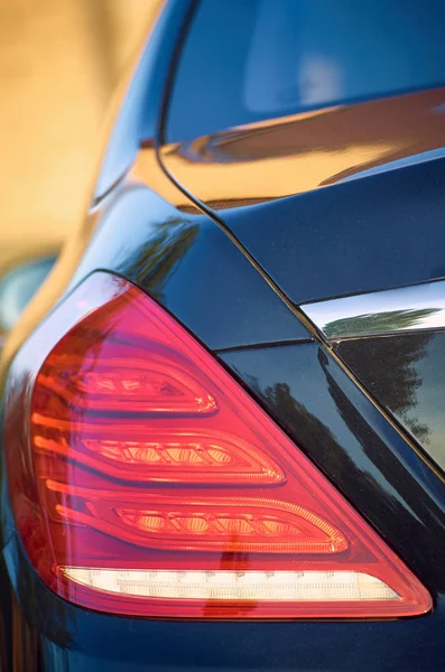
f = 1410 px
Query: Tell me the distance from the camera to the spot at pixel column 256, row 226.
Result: Roughly 1.3 m.
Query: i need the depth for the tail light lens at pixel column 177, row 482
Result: Roughly 1.3 m.
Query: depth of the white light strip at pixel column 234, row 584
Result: Roughly 1.3 m.
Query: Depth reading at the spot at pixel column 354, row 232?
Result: Roughly 1.3 m.
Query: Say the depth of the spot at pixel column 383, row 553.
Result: Roughly 1.3 m.
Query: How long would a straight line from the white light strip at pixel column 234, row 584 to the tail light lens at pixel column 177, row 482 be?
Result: Roughly 0.1 m.
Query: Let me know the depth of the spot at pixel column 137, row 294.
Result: Roughly 1.4 m.
